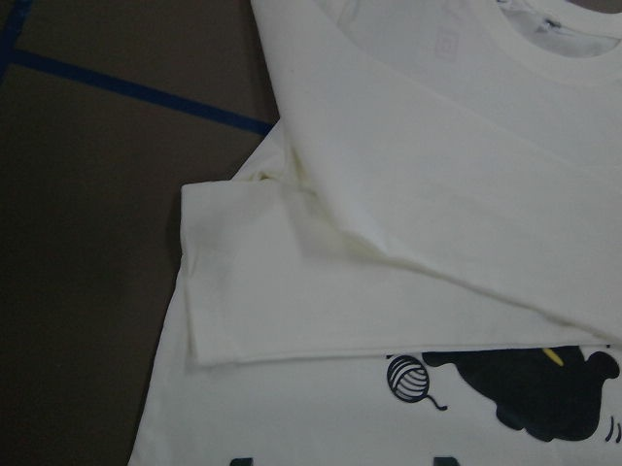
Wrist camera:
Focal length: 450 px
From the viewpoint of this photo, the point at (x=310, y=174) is 31.0cm away.
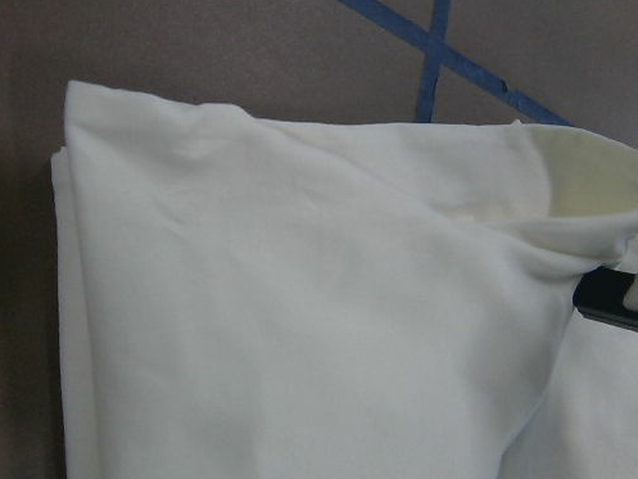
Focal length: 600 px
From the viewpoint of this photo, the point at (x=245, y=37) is 21.4cm away.
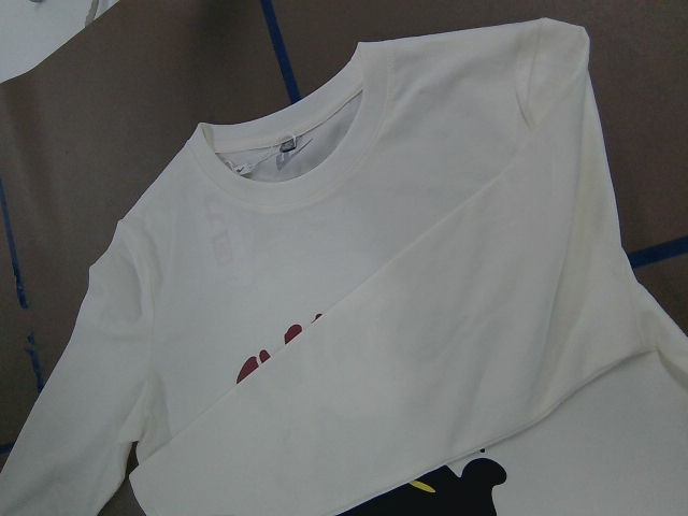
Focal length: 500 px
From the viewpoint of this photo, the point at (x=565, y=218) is 33.3cm away.
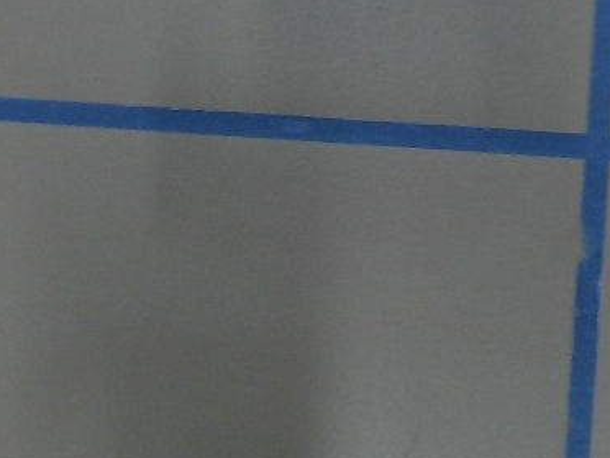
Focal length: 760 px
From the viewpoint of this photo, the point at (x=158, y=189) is 29.6cm away.
